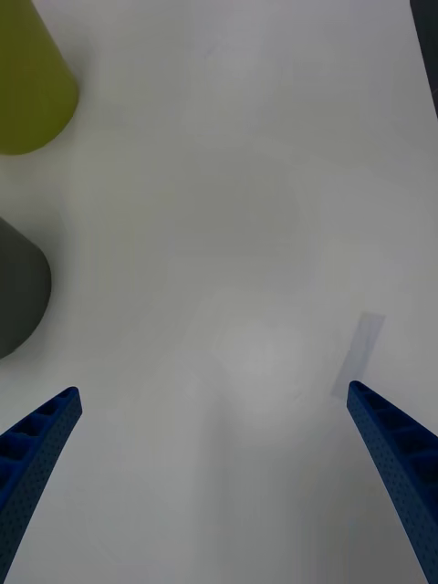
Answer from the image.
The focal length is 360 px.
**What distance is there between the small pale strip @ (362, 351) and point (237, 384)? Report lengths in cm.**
11.8 centimeters

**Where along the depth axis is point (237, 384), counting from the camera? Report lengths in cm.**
33.9 centimeters

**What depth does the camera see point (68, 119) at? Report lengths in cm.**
48.3 centimeters

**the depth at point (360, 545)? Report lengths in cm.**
27.3 centimeters

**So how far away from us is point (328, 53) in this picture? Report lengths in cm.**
43.4 centimeters

